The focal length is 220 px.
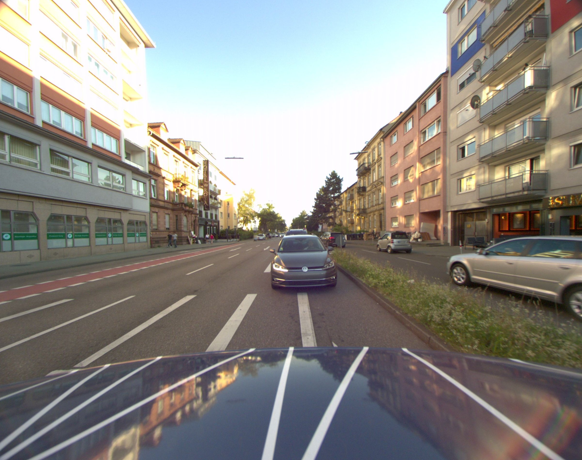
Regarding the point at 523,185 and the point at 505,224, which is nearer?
the point at 523,185

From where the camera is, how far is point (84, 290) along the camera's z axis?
23.6ft

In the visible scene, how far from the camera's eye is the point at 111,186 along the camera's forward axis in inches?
748

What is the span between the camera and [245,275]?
8.80 meters

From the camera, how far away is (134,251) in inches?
842

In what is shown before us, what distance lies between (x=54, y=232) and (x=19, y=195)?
11.3 ft

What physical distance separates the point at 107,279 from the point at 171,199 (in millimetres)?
22597

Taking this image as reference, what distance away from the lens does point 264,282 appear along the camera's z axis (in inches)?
298

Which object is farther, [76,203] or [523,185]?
[76,203]

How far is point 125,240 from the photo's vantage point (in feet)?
67.6

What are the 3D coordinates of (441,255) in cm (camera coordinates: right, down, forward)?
(1005, 175, 1459)

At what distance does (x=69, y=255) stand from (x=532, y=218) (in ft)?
108

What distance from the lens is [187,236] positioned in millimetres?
30687

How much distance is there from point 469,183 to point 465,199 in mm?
1466

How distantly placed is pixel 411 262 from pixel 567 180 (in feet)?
28.7

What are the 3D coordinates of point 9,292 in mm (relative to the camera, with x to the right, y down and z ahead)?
(-9503, 2105, 7397)

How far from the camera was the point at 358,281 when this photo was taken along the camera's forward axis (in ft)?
22.5

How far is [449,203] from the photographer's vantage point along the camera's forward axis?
19.7 meters

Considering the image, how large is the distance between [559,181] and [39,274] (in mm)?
26674

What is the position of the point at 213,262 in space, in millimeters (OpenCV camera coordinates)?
(-4730, 2010, 13468)

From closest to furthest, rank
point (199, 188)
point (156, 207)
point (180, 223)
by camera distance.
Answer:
point (156, 207), point (180, 223), point (199, 188)

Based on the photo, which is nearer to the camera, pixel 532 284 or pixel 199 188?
pixel 532 284

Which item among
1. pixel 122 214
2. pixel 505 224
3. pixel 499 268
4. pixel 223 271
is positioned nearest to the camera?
pixel 499 268
